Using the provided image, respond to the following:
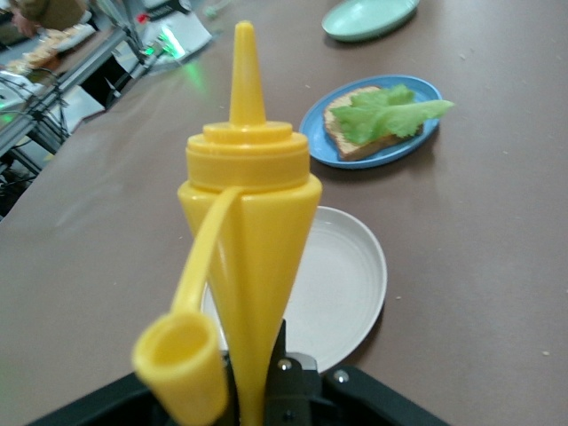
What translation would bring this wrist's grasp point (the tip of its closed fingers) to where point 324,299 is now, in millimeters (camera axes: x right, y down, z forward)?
(49, 26, 181)

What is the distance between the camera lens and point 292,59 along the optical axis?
749 mm

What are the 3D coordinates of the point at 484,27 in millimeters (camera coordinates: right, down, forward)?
(331, -314, 570)

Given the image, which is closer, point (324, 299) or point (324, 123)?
point (324, 299)

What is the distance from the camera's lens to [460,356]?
0.903ft

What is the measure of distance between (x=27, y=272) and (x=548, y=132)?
781 millimetres

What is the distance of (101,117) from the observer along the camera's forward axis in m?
0.94

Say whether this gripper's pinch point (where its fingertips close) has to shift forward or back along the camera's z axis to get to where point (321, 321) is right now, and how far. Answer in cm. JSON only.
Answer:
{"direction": "forward", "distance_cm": 16.6}

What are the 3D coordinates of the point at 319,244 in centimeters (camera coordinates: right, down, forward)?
(3.8, 3.4, 38.9)

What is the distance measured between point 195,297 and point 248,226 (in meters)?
0.03

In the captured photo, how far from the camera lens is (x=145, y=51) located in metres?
1.00

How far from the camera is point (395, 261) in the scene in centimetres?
35.0

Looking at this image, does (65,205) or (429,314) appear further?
(65,205)

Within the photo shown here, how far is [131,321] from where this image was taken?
42.0 centimetres

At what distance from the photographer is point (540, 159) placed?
0.37 m

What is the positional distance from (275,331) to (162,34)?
1.06 metres

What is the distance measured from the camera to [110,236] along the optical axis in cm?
55.4

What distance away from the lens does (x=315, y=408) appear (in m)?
0.11

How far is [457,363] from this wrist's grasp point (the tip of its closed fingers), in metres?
0.19

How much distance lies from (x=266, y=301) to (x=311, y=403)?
3.4cm

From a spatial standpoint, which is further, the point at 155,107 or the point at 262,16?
the point at 262,16

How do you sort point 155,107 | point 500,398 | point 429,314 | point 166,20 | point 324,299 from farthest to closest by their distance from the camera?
point 166,20 > point 155,107 > point 324,299 > point 429,314 > point 500,398

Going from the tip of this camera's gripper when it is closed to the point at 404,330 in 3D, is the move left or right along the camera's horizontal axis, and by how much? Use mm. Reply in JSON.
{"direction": "right", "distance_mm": 115}

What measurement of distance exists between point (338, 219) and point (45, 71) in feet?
5.78

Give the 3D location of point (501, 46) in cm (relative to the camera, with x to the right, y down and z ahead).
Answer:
(32.9, -25.6, 51.9)

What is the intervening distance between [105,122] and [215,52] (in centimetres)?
35.2

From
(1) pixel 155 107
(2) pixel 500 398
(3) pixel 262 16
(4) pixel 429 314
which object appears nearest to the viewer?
(2) pixel 500 398
